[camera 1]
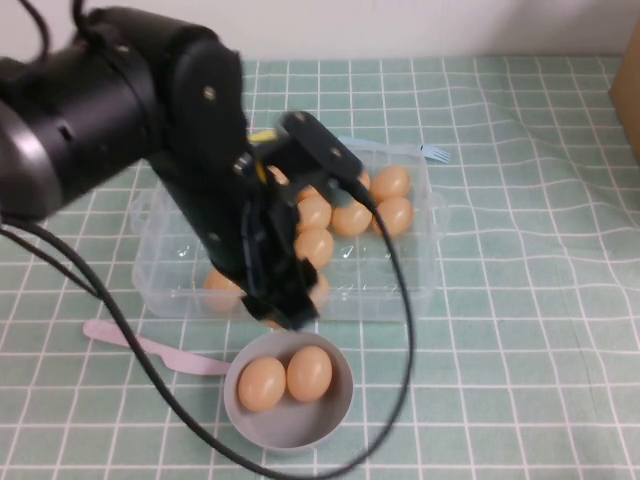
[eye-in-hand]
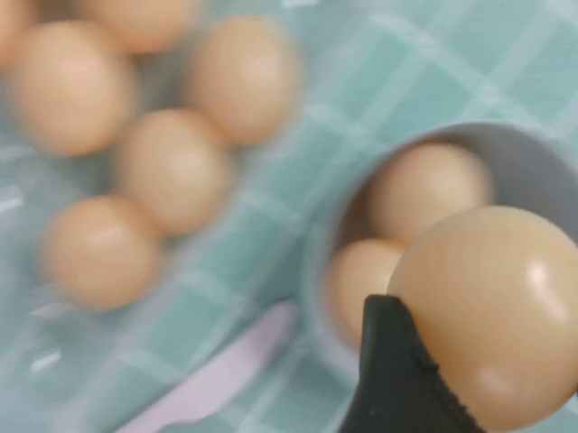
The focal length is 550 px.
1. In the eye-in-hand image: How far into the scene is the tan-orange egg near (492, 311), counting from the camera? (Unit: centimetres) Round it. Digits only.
11
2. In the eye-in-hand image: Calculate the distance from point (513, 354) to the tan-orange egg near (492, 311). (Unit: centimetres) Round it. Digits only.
1
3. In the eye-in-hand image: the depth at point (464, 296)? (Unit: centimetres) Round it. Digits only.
11
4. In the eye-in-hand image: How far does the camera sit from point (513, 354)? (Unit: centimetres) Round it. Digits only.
11
